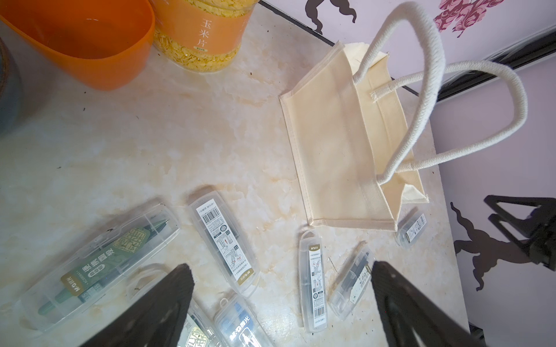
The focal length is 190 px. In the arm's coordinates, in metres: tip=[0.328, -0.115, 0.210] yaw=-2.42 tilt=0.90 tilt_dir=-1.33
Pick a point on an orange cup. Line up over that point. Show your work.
Orange cup: pixel (95, 36)
Going straight down, the gripper lands at: (207, 247)
Error right in the picture: about -0.158 m
Error up in the picture: about 0.238 m
Picture right, in the arm's axes = (cos(yaw), sin(yaw)) = (cos(-2.42), sin(-2.42)) = (-0.751, -0.661)
Picture up, in the arm's axes = (-sin(yaw), cos(yaw)) = (0.661, -0.751)
Move = error right * picture right + error up * picture up = -0.158 * (-0.751, -0.661) + 0.238 * (0.661, -0.751) = (0.276, -0.074) m
New position = tip + move = (0.328, -0.115) + (0.276, -0.074) = (0.604, -0.189) m
Length of the move = sqrt(0.276^2 + (-0.074)^2) = 0.286 m
Lined up already (within 0.02 m)? 0.286 >= 0.02, so no
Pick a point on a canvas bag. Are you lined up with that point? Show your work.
Canvas bag: pixel (352, 140)
Going straight down, the gripper lands at: (207, 247)
Error right in the picture: about 0.145 m
Error up in the picture: about 0.124 m
Picture right, in the arm's axes = (cos(yaw), sin(yaw)) = (cos(-2.42), sin(-2.42)) = (-0.751, -0.661)
Picture up, in the arm's axes = (-sin(yaw), cos(yaw)) = (0.661, -0.751)
Move = error right * picture right + error up * picture up = 0.145 * (-0.751, -0.661) + 0.124 * (0.661, -0.751) = (-0.027, -0.189) m
New position = tip + move = (0.328, -0.115) + (-0.027, -0.189) = (0.301, -0.304) m
Length of the move = sqrt((-0.027)^2 + (-0.189)^2) = 0.191 m
Lined up (within 0.02 m)? 0.191 >= 0.02, so no
